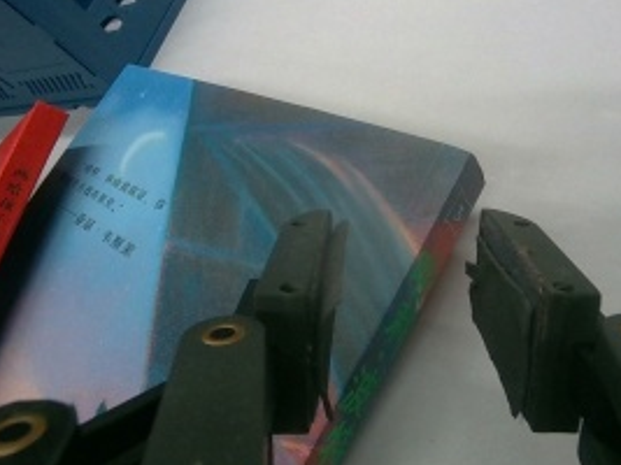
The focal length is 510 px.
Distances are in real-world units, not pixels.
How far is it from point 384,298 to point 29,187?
0.139 m

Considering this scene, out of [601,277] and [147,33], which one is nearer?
[601,277]

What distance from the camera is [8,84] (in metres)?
0.320

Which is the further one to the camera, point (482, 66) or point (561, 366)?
point (482, 66)

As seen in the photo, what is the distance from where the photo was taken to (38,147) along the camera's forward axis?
193 millimetres

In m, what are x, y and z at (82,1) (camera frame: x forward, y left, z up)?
(0.272, 0.118, 0.121)

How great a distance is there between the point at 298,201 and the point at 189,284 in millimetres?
40

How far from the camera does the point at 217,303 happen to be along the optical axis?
14.4 cm

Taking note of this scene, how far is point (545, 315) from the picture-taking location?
2.66 inches

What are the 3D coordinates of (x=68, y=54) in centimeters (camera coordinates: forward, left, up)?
(26.5, 12.1, 9.0)

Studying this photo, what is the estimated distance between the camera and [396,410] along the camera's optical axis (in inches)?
5.50

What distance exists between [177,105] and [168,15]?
14.1cm

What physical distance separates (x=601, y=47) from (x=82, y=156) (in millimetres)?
199

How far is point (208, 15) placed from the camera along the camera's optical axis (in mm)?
293

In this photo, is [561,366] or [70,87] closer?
[561,366]

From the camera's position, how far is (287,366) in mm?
73

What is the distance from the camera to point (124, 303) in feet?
0.530

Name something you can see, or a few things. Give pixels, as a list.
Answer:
- blue book [252,275]
